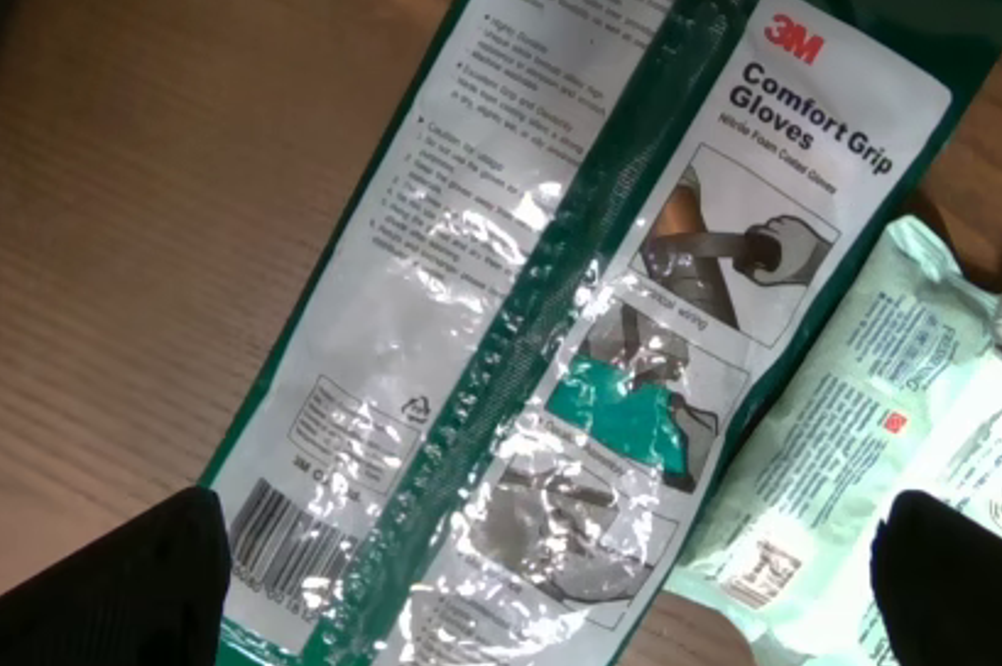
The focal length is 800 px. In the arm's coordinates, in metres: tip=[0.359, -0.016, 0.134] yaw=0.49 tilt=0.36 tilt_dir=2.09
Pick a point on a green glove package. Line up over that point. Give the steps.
Green glove package: at (726, 30)
Going straight down, the gripper lands at: (546, 329)
Offset right in the image ≈ 0.047 m
Offset up in the image ≈ 0.082 m
Image right, in the arm's axes = (cos(yaw), sin(yaw)) = (cos(0.49), sin(0.49)) = (0.882, 0.471)
Image up, in the arm's axes = (-sin(yaw), cos(yaw)) = (-0.471, 0.882)
Move = offset right × image right + offset up × image up = 0.047 × (0.882, 0.471) + 0.082 × (-0.471, 0.882) = (0.003, 0.094) m
Goal = tip + move = (0.359, -0.016) + (0.003, 0.094) = (0.362, 0.078) m
Distance to move = √(0.003² + 0.094²) = 0.094 m
Already lined up (within 0.02 m)? 0.094 ≥ 0.02, so no
